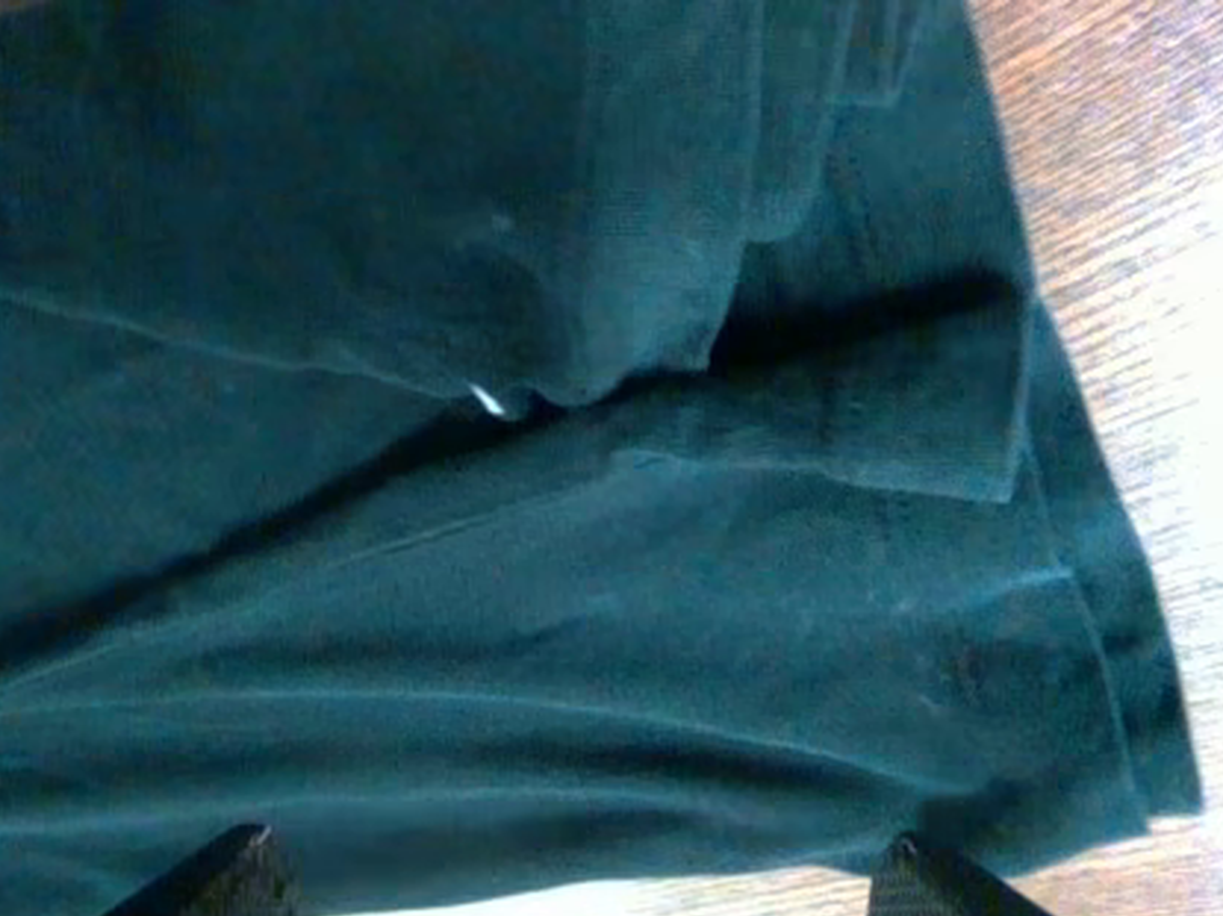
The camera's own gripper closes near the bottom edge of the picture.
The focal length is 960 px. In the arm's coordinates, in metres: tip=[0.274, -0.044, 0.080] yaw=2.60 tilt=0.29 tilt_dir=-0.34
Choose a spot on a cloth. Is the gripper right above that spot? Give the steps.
Cloth: pixel (131, 572)
Spot straight below the gripper: (721, 494)
Error right in the picture: about -0.139 m
Error up in the picture: about -0.041 m
Picture right, in the arm's axes = (cos(yaw), sin(yaw)) = (cos(2.60), sin(2.60)) = (-0.857, 0.516)
Picture up, in the arm's axes = (-sin(yaw), cos(yaw)) = (-0.516, -0.857)
Move = error right * picture right + error up * picture up = -0.139 * (-0.857, 0.516) + (-0.041) * (-0.516, -0.857) = (0.140, -0.037) m
New position = tip + move = (0.274, -0.044) + (0.140, -0.037) = (0.414, -0.081) m
Length of the move = sqrt(0.140^2 + (-0.037)^2) = 0.145 m
Lined up (within 0.02 m)? 0.145 >= 0.02, so no
